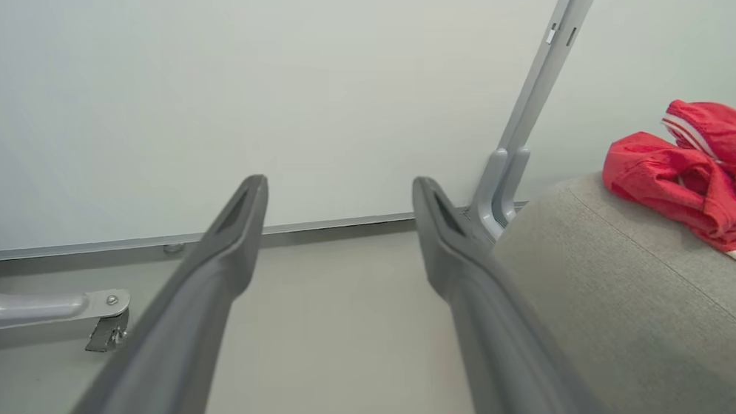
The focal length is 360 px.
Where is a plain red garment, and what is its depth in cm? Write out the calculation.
Position in the image: (666, 177)
Opposite edges: (686, 224), (718, 165)
Span in the image = √((718 − 686)² + (224 − 165)²) = 67 px
Physical span ≈ 7.3 cm
Depth = focal length × physical span ÷ span in the image = 360 × 7.3 ÷ 67 = 39.2 cm
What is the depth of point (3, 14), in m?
0.398
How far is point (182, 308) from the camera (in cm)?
6.5
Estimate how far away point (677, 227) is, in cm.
39.9
